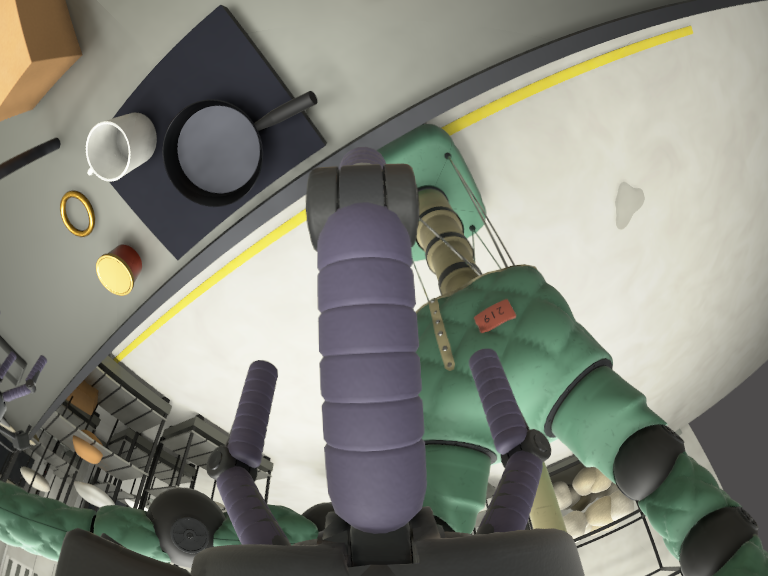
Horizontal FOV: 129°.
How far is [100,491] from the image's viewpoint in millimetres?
1503

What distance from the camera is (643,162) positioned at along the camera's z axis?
1.422m

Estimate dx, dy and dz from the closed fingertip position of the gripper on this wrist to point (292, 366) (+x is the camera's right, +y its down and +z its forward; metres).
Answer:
(-0.596, 0.506, 2.015)

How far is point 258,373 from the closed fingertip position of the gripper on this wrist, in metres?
0.055

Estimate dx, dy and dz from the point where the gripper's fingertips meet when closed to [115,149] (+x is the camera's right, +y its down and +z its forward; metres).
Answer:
(-0.474, -0.258, 0.308)

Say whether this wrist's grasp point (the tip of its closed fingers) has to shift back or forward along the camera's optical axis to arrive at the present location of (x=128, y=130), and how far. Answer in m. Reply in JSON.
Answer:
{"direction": "forward", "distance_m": 0.244}

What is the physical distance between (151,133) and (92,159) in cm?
11.3

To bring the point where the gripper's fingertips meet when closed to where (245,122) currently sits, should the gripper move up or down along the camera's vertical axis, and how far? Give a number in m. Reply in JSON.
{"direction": "up", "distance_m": 0.271}

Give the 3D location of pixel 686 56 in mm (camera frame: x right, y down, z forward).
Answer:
(1667, -1276, 1023)

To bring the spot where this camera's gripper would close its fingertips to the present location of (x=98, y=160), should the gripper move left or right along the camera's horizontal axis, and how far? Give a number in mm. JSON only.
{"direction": "left", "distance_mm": 471}

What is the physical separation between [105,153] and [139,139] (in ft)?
0.312

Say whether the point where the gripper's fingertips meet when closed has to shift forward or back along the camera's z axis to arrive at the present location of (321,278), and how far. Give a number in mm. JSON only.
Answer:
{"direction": "back", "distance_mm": 87}

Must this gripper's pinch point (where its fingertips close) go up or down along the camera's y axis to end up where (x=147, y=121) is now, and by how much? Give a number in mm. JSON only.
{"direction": "up", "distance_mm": 289}

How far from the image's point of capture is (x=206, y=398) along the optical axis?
2.346 m

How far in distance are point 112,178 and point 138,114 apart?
0.119 m

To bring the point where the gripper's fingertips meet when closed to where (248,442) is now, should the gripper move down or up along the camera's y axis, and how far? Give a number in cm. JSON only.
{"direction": "down", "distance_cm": 4.7}

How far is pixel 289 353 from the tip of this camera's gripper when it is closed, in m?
2.070

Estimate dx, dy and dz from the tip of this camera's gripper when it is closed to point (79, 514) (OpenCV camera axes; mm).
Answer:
(-316, 229, 65)

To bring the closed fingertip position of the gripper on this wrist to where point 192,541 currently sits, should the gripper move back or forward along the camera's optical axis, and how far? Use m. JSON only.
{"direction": "forward", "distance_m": 0.112}

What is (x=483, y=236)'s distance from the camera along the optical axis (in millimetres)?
1668
